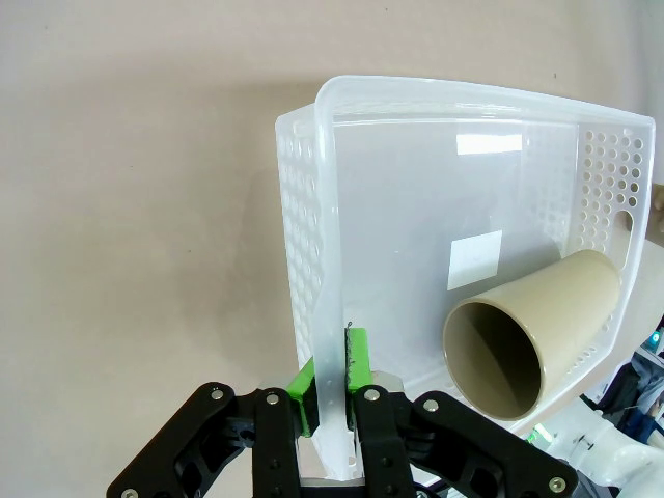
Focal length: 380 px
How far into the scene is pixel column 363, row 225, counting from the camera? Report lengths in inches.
8.2 in.
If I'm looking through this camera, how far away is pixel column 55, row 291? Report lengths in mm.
165 mm.
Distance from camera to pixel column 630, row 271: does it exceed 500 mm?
No.
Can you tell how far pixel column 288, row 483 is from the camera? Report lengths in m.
0.073 m.
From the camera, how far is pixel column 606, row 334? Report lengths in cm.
27.0 cm.
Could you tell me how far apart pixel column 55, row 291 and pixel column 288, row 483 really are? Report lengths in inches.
6.7 in.
